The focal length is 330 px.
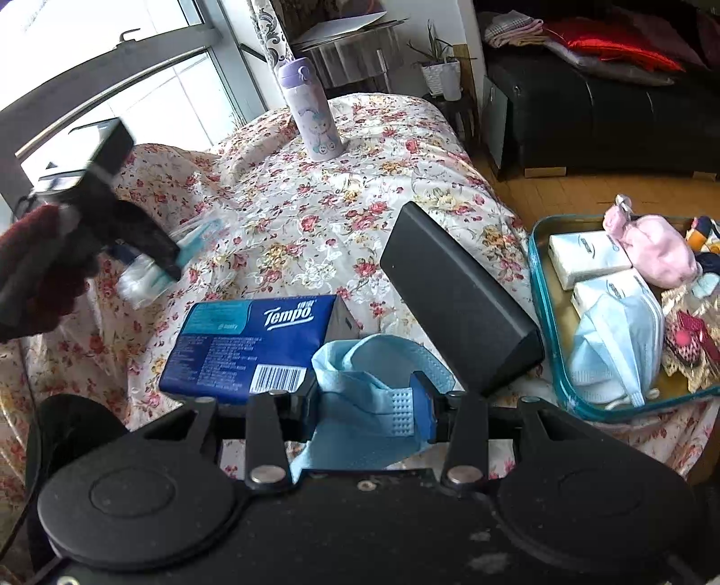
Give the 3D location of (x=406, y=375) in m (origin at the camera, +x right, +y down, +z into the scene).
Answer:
(0.016, 0.034, 0.142)

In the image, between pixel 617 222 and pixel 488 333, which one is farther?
pixel 617 222

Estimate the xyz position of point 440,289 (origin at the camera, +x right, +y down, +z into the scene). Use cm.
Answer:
(5.3, -0.6, 24.4)

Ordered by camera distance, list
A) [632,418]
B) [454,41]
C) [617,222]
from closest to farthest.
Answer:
[632,418], [617,222], [454,41]

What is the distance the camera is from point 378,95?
68.7cm

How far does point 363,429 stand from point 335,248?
276 mm

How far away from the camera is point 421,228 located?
263 millimetres

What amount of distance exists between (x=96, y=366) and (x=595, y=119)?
4.108ft

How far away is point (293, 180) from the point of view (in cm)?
51.8

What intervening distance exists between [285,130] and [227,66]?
83.6 cm

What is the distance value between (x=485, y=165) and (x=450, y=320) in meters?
1.04

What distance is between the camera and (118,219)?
19.6cm

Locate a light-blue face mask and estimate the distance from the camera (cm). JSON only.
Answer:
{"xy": [360, 396], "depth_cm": 11.7}

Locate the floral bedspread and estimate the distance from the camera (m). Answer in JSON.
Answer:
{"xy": [342, 216], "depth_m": 0.406}

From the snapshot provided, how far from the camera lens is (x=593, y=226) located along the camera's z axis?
0.931 feet

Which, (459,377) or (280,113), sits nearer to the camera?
(459,377)

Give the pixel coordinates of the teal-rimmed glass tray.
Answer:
[540,288]

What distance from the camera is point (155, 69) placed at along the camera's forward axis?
0.71 meters

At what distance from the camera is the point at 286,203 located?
0.47 meters

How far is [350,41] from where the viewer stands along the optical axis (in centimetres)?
72.2
